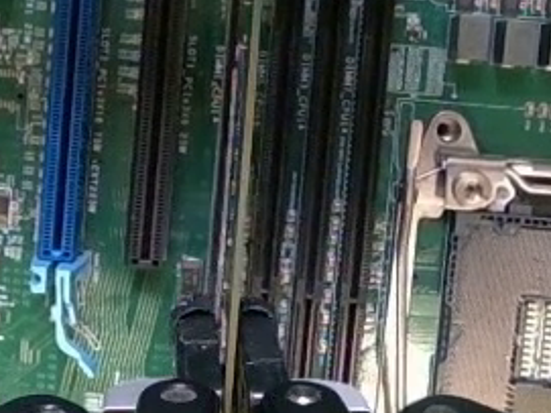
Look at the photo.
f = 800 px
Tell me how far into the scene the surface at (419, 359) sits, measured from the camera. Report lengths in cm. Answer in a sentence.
From the viewpoint of this photo, the surface at (419, 359) is 19.9 cm away.
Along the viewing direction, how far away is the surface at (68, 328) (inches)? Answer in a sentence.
The depth of the surface at (68, 328) is 7.2 in.
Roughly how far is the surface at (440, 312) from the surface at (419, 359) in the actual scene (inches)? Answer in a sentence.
The surface at (419, 359) lies at a distance from the surface at (440, 312) of about 0.5 in.
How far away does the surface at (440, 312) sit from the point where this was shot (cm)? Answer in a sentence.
The distance from the camera to the surface at (440, 312) is 19.8 cm.
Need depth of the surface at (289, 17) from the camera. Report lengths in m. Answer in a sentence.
Seen from the camera, the surface at (289, 17) lies at a depth of 0.182 m.
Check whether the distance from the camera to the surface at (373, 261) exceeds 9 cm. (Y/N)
Y.
